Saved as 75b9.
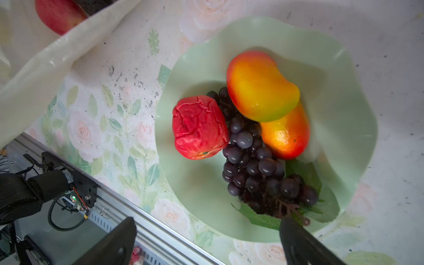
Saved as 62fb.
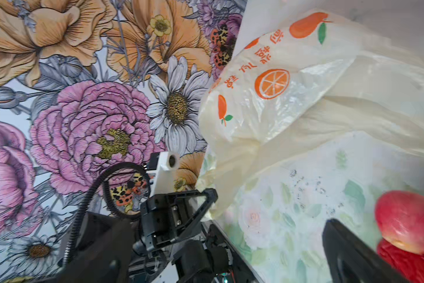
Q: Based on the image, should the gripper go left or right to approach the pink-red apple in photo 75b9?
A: Left.
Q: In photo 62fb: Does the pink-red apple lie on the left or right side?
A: Right.
